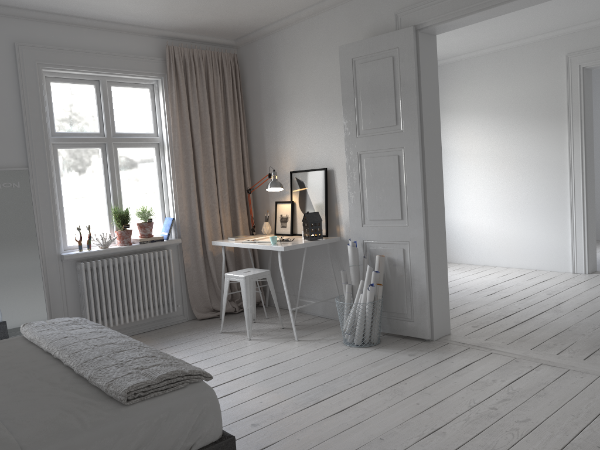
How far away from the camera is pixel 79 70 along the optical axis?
14.5ft

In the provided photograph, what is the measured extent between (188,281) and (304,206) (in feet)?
4.47

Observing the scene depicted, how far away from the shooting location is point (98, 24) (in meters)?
4.47

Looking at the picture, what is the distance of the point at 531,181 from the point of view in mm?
6337

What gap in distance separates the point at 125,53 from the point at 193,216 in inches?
63.0

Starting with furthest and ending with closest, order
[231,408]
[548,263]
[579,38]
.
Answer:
[548,263]
[579,38]
[231,408]

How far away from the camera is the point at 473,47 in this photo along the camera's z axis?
646 cm

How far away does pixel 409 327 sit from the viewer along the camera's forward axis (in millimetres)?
4048

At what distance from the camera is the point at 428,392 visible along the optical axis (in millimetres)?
3053

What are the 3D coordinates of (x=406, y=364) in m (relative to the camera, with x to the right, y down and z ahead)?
(0.72, 0.96, 3.54)

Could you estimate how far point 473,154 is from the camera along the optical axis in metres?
6.88

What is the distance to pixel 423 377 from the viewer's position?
10.8 feet

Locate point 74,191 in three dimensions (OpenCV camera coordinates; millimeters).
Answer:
(-1970, -278, 4532)

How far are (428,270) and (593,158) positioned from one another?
3327mm

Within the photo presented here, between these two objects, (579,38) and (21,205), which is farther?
(579,38)

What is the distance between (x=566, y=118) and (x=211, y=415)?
558 centimetres

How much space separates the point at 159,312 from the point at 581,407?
3494mm

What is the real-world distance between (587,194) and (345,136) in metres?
3.35

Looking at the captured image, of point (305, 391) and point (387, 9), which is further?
point (387, 9)

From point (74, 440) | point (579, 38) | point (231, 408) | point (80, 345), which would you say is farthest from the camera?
point (579, 38)

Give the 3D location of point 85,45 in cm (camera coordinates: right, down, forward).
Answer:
(-184, -152, 446)

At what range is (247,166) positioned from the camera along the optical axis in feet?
17.8
